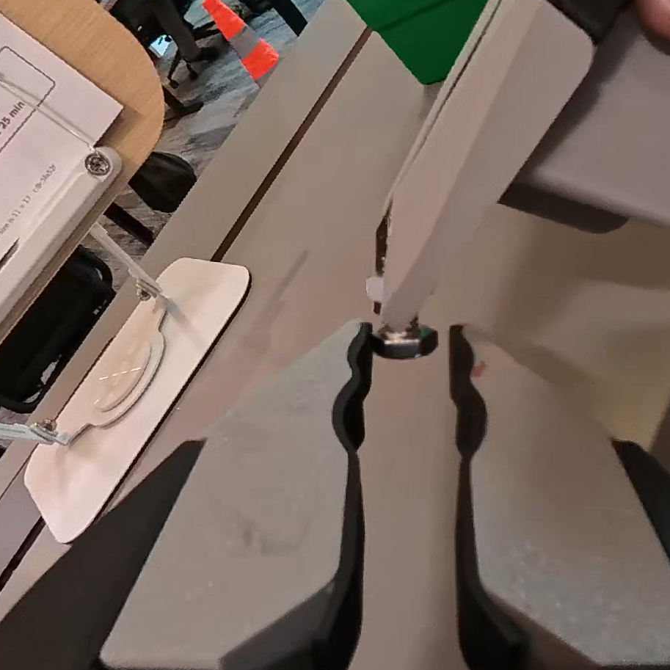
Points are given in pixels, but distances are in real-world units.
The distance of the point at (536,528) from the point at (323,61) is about 615mm.
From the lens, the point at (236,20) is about 1837mm away.
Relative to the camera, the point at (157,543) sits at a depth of 79mm.
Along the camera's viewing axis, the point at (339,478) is 87mm out.
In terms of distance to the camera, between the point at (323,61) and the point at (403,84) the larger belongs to the point at (323,61).
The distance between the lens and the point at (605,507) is 76mm.
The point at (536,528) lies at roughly 74mm from the camera.
